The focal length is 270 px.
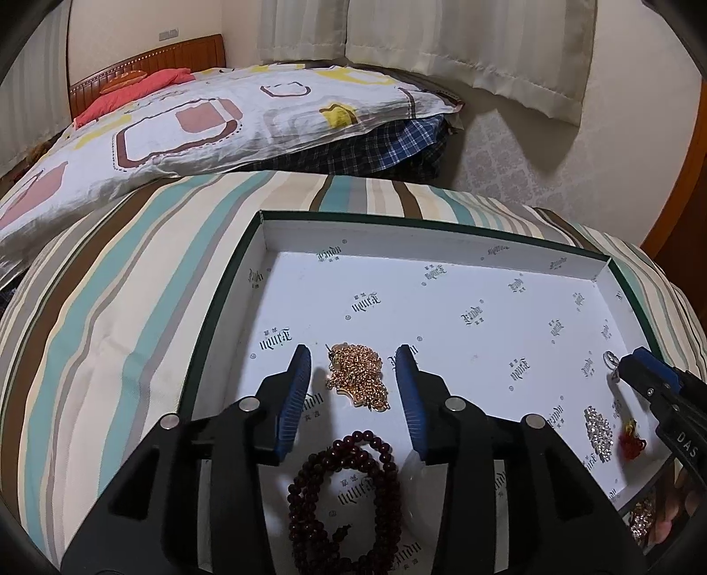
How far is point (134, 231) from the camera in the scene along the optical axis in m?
0.20

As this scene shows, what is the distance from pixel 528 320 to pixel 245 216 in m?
0.24

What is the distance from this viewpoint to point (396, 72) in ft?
2.39

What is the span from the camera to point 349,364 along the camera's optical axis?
0.14m

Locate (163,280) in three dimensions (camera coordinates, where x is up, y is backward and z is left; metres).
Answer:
(0.004, -0.165, 0.139)

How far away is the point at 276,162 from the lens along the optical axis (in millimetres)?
454

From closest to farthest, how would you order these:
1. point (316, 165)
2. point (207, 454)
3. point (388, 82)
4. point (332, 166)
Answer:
point (207, 454) → point (316, 165) → point (332, 166) → point (388, 82)

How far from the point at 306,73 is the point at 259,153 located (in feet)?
1.49

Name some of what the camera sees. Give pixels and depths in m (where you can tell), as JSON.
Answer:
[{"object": "patterned quilt", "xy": [199, 128], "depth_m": 0.374}, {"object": "dark red bead necklace", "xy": [349, 491]}, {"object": "wooden headboard", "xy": [177, 58]}, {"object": "white box lid", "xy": [442, 261], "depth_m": 0.195}]

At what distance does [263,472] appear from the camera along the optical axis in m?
0.10

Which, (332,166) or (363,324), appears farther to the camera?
(332,166)

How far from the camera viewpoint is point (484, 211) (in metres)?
0.26

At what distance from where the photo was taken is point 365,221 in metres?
0.17

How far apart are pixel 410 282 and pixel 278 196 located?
152mm

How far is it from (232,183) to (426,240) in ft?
0.74

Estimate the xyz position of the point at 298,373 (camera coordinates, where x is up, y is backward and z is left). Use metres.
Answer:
(-0.033, -0.097, 0.021)

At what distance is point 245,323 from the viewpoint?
0.15 m

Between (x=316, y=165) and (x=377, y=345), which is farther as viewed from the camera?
(x=316, y=165)
